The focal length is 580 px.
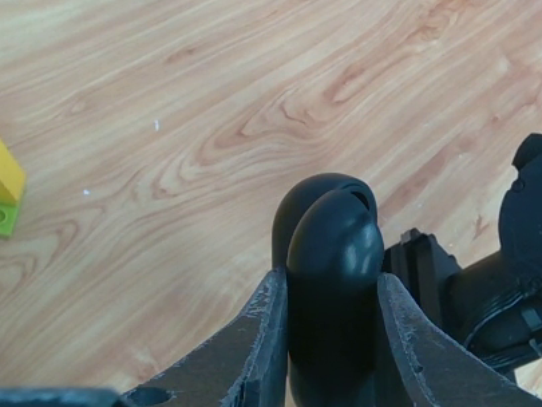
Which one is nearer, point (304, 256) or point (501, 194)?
point (304, 256)

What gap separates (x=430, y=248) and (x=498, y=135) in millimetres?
257

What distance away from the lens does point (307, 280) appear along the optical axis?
0.432 ft

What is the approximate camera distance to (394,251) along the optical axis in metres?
0.320

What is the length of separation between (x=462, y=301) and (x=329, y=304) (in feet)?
0.542

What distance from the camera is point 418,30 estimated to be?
509mm

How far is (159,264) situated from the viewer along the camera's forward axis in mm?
362

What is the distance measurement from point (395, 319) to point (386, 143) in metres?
0.362

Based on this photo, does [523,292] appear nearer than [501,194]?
Yes

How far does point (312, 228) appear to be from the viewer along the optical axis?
0.435 feet

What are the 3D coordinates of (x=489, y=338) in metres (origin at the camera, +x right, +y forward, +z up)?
(0.103, 0.261, -0.063)

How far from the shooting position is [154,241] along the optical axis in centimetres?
36.6

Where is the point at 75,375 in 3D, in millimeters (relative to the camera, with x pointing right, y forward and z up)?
(-105, 326, -94)

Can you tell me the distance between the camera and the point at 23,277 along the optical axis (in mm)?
333

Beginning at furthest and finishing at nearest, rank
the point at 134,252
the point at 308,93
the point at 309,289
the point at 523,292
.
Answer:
the point at 308,93 > the point at 134,252 > the point at 523,292 > the point at 309,289

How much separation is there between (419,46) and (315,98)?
12.9cm

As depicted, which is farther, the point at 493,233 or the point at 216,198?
the point at 493,233

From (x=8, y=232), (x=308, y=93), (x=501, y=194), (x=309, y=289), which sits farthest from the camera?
(x=501, y=194)

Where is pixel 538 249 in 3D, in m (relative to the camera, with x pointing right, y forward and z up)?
(0.091, 0.187, -0.016)

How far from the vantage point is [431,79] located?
497mm

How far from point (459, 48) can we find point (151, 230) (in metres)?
0.334

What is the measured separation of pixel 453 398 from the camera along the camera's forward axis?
0.235ft

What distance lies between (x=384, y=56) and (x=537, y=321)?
295 mm
